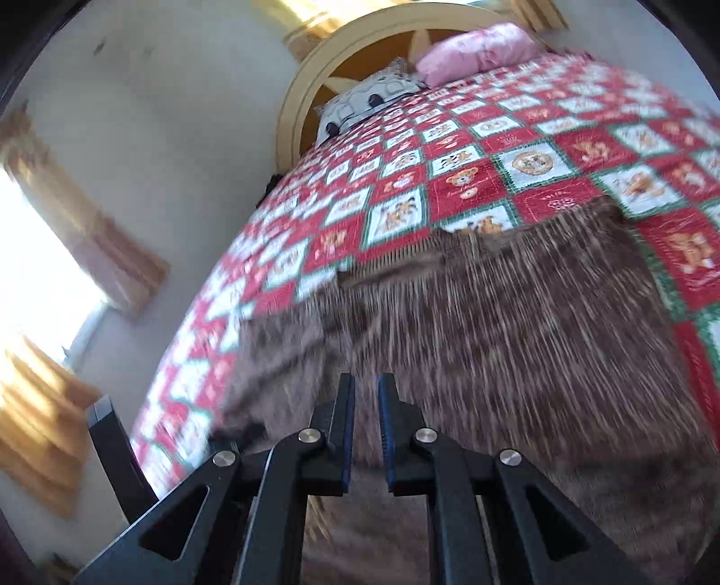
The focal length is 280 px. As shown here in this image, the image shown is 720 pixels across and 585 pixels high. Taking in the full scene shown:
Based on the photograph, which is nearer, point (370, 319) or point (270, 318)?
point (370, 319)

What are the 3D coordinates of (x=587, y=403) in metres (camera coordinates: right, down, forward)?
(0.106, 0.044, 0.093)

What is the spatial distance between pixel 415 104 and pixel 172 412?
111.0 centimetres

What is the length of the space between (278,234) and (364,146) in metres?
0.36

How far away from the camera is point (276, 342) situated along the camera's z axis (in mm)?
281

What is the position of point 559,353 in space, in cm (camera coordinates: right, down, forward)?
(10.4, 2.3, 11.8)

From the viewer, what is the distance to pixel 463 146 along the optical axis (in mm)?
352

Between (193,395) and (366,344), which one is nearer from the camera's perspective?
(366,344)

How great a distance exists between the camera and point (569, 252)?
0.455ft

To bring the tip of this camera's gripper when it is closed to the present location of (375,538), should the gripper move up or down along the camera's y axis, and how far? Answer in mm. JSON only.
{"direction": "down", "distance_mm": 92}

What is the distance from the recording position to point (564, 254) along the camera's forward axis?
0.14 m

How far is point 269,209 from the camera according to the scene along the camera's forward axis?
0.88 m

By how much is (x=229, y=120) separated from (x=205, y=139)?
0.923ft

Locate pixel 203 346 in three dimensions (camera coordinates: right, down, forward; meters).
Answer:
(-0.308, 0.070, 0.468)

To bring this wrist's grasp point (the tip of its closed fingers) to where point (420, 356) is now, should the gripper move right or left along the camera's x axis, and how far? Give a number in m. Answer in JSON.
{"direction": "right", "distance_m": 0.036}

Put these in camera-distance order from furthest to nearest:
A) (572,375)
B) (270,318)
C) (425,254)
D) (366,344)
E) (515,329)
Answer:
(270,318) > (425,254) > (366,344) > (515,329) > (572,375)

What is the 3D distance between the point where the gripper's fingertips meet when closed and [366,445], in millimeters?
61

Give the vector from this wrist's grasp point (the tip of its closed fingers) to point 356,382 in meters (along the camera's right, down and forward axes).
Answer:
(-0.005, 0.016, 0.065)

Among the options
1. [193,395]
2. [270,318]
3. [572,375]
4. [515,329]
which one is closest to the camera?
[572,375]

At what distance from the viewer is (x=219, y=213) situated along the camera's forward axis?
5.619 ft

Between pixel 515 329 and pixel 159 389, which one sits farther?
pixel 159 389

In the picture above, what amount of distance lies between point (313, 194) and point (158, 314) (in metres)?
1.19

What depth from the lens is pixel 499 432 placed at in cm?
11.6

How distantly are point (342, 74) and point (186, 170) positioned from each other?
1.26 m

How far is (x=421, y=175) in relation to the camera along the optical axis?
14.04 inches

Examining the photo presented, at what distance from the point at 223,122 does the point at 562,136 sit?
2.03m

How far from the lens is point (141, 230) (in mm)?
1187
